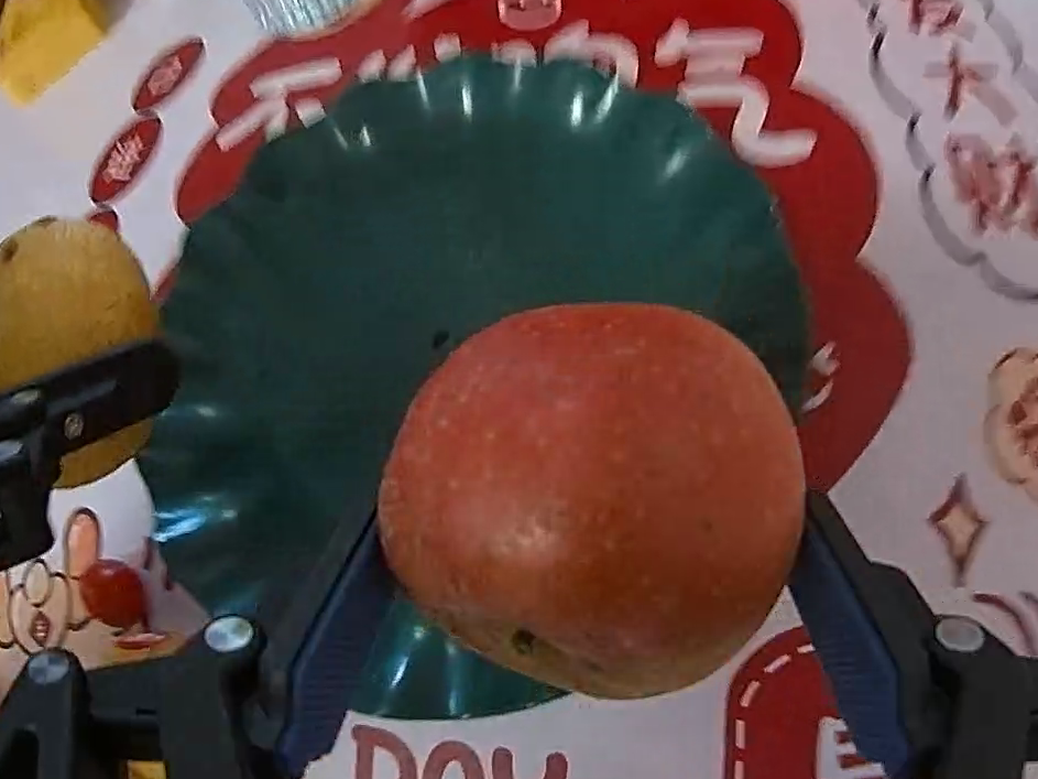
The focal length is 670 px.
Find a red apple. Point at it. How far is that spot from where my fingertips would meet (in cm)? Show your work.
Where the fingertips would meet: at (598, 506), depth ≈ 12.9 cm
Red apple: at (591, 489), depth ≈ 8.5 cm
Forward = object depth − fingertip depth = 8.5 − 12.9 = -4.4 cm
Right of the fingertips ≈ -0.1 cm
Down from the fingertips ≈ -1.5 cm
Total distance = √(forward² + right² + down²) = √((-4.4)² + (-0.1)² + (-1.5)²) = 4.6 cm
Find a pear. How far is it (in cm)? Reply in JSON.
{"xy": [63, 313], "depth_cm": 12.5}
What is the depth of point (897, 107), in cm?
25.9
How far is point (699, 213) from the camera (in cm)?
22.4
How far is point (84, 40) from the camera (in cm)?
37.8
